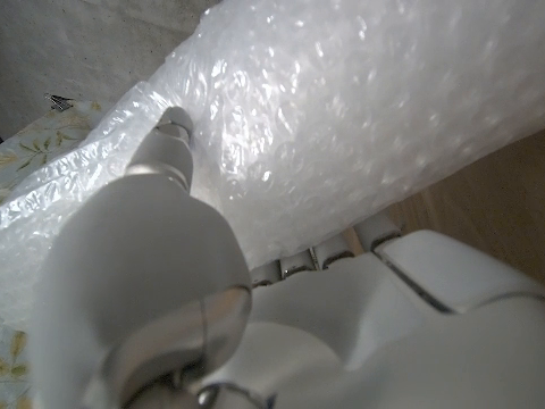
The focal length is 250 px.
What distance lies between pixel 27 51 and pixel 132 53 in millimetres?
444

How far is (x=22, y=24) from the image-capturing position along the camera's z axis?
88.8 centimetres

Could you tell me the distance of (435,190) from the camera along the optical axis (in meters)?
0.286

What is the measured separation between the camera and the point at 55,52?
931mm

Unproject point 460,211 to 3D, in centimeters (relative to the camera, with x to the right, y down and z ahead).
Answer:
(17.8, 0.7, 24.5)

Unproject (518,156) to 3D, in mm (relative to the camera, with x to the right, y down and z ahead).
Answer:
(192, -35, 204)

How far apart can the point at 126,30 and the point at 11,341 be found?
87.4cm

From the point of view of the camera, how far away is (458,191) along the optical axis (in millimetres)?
254

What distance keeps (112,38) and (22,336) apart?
0.884m

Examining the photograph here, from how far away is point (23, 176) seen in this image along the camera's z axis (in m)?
0.564

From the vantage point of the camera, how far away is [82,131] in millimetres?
739

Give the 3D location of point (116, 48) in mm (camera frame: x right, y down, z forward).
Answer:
(-548, -501, 881)

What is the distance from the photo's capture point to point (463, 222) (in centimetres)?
23.7

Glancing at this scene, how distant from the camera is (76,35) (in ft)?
2.886

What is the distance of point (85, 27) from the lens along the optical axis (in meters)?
0.857
